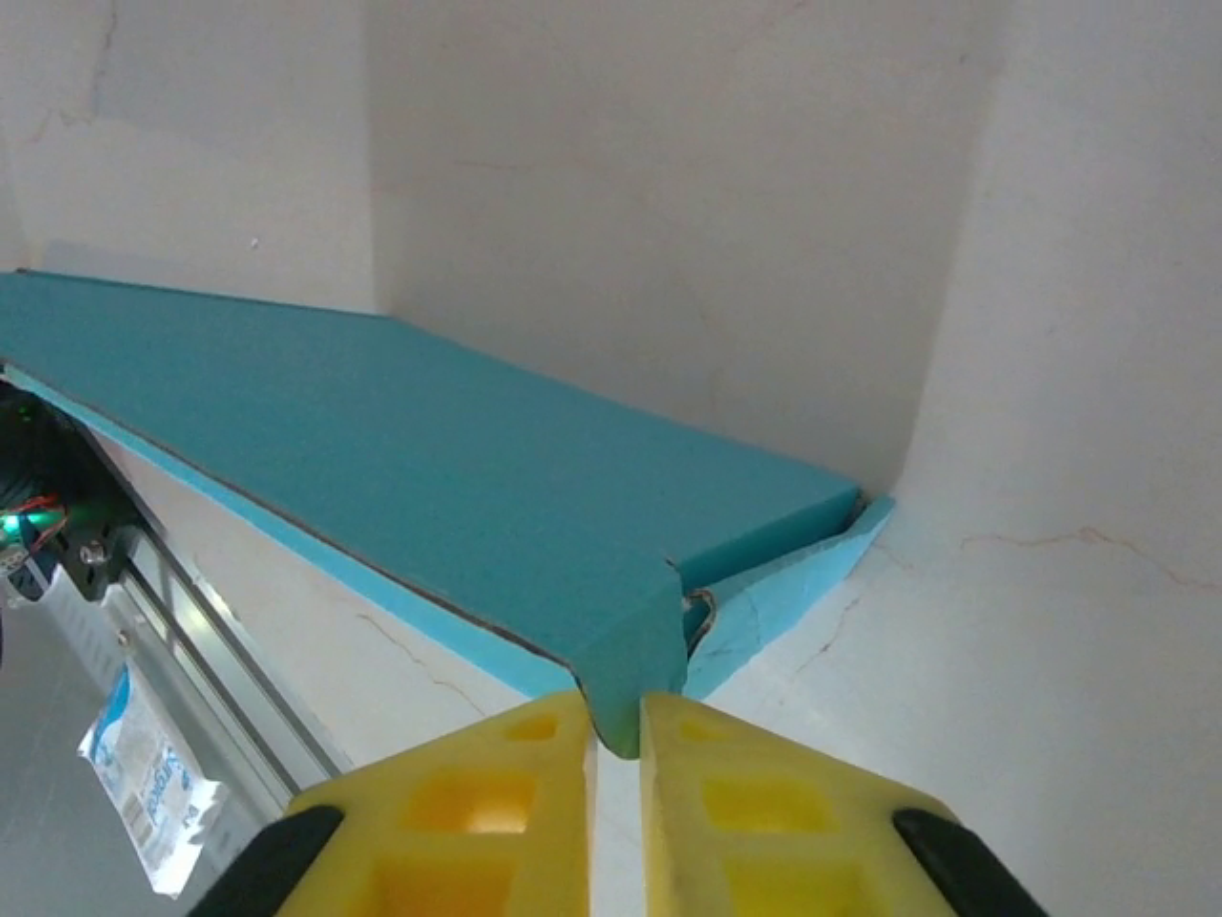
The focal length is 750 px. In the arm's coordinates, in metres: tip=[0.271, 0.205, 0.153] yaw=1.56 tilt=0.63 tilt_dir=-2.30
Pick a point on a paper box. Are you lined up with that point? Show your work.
Paper box: at (384, 461)
Spot straight below the gripper: (727, 643)
Offset right in the image ≈ -0.069 m
Offset up in the image ≈ 0.029 m
Image right, in the arm's axes = (cos(yaw), sin(yaw)) = (cos(1.56), sin(1.56)) = (0.011, 1.000)
Image up, in the arm's axes = (-sin(yaw), cos(yaw)) = (-1.000, 0.011)
Move = offset right × image right + offset up × image up = -0.069 × (0.011, 1.000) + 0.029 × (-1.000, 0.011) = (-0.030, -0.069) m
New position = tip + move = (0.271, 0.205) + (-0.030, -0.069) = (0.241, 0.136) m
Distance to move = √((-0.030)² + (-0.069)²) = 0.075 m
Lined up (within 0.02 m)? 0.075 ≥ 0.02, so no
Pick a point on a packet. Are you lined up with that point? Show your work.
Packet: at (134, 784)
Spot straight below the gripper: (727, 643)
Offset right in the image ≈ -0.376 m
Offset up in the image ≈ -0.168 m
Image right, in the arm's axes = (cos(yaw), sin(yaw)) = (cos(1.56), sin(1.56)) = (0.011, 1.000)
Image up, in the arm's axes = (-sin(yaw), cos(yaw)) = (-1.000, 0.011)
Move = offset right × image right + offset up × image up = -0.376 × (0.011, 1.000) + (-0.168) × (-1.000, 0.011) = (0.164, -0.378) m
New position = tip + move = (0.271, 0.205) + (0.164, -0.378) = (0.435, -0.173) m
Distance to move = √(0.164² + (-0.378)²) = 0.412 m
Lined up (within 0.02 m)? 0.412 ≥ 0.02, so no
